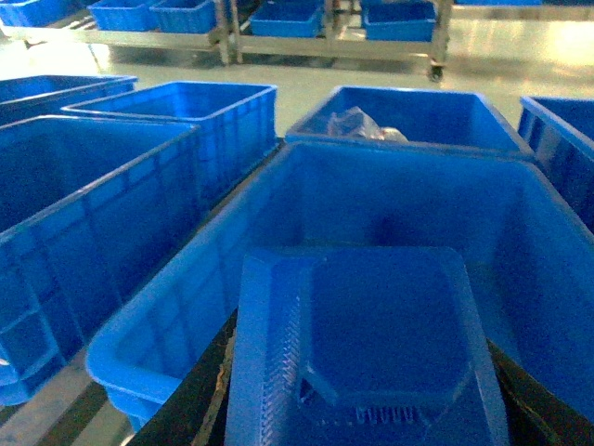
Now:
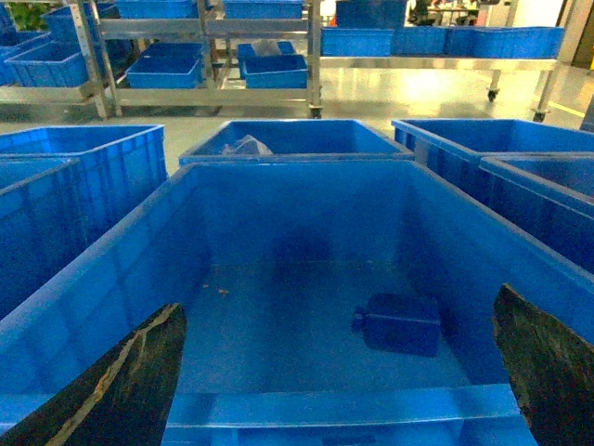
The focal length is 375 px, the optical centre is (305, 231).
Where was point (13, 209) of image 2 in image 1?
[147, 173]
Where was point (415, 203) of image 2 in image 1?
[521, 212]
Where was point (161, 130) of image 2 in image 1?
[275, 91]
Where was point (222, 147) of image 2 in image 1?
[329, 116]
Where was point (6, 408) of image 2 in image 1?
[134, 378]
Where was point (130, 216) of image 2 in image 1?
[235, 201]
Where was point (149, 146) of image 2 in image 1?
[262, 108]
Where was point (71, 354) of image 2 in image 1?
[179, 324]
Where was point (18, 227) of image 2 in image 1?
[149, 187]
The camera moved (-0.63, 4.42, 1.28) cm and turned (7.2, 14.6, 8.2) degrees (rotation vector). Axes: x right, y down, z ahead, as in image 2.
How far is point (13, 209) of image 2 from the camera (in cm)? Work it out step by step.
Same point in image 1: (147, 173)
Lens distortion: small
Without the rotation = (147, 173) rotated by (-7.2, -14.6, -8.2) degrees = (15, 249)
Disparity in y = 249 - 209 = 40 px
Pixels from centre = 249 - 231 = 18 px
Depth = (focal length * move down - pixels from centre * move ahead) / disparity = (375 * 4.42 - 18 * 1.28) / 40 = (1657.5 - 23.04) / 40 = 1634.46 / 40 = 40.9 cm
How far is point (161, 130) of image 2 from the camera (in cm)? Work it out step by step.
Same point in image 1: (275, 91)
Lens distortion: small
Without the rotation = (275, 91) rotated by (-7.2, -14.6, -8.2) degrees = (161, 149)
Disparity in y = 149 - 130 = 19 px
Pixels from centre = 149 - 231 = -82 px
Depth = (focal length * move down - pixels from centre * move ahead) / disparity = (375 * 4.42 - (-82) * 1.28) / 19 = (1657.5 - (-104.96)) / 19 = 1762.46 / 19 = 92.8 cm
